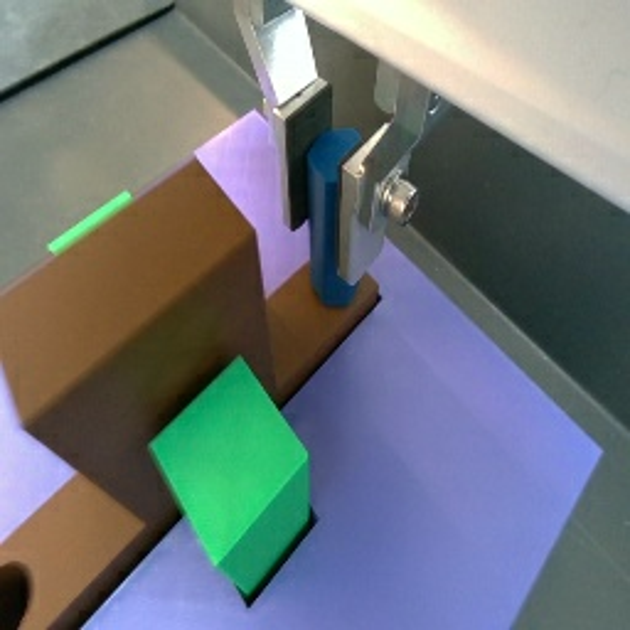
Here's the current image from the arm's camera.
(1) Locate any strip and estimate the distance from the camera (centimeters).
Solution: (x=321, y=345), 16 cm
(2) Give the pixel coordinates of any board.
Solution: (x=468, y=419)
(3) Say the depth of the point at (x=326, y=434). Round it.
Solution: 16 cm
